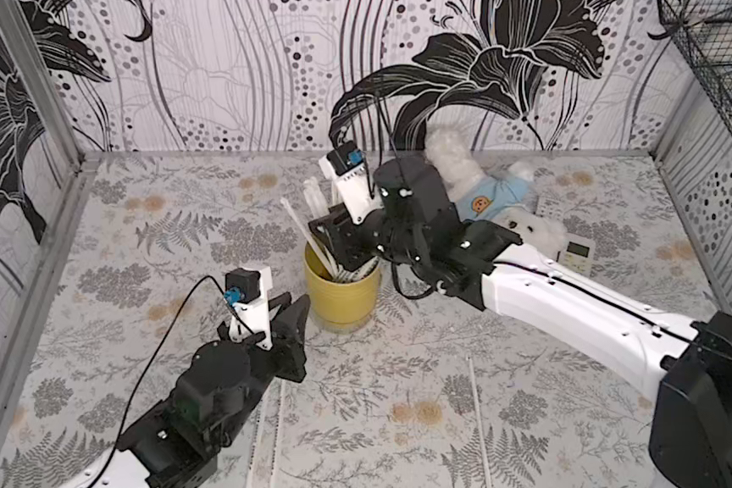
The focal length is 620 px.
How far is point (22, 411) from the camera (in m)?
0.92
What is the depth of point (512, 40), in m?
1.09
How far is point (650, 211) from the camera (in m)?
1.15
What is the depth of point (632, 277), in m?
1.05
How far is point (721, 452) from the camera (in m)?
0.47
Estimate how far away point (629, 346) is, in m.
0.50
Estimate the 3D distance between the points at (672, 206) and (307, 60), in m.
0.74
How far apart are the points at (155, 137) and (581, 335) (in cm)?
94.9
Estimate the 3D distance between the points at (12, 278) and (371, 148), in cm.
70.8
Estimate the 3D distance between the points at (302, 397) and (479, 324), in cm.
30.8
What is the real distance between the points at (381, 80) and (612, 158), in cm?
49.8
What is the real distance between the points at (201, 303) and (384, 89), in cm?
51.8
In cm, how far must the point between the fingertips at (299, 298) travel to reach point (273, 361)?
11.2
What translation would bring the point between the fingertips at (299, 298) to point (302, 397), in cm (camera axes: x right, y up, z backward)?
-0.4, -16.6, -13.2
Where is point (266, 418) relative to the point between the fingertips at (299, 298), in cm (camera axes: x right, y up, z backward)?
-5.5, -19.0, -11.0
